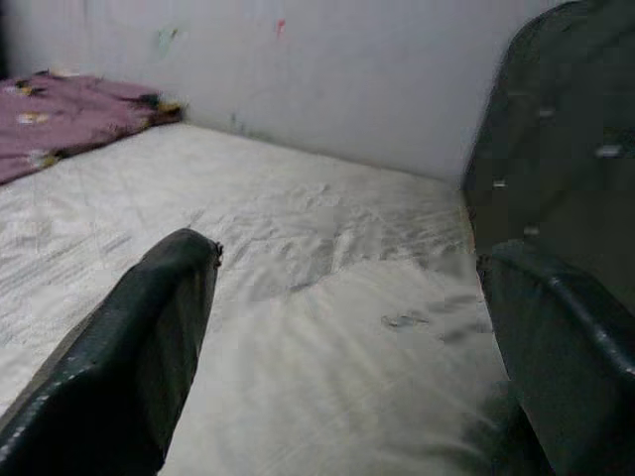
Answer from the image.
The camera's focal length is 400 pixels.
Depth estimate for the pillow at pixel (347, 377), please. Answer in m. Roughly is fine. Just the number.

0.37

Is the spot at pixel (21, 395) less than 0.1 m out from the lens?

Yes

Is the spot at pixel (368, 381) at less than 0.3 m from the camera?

No

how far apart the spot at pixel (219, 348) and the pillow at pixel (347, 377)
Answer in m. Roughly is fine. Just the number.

0.13

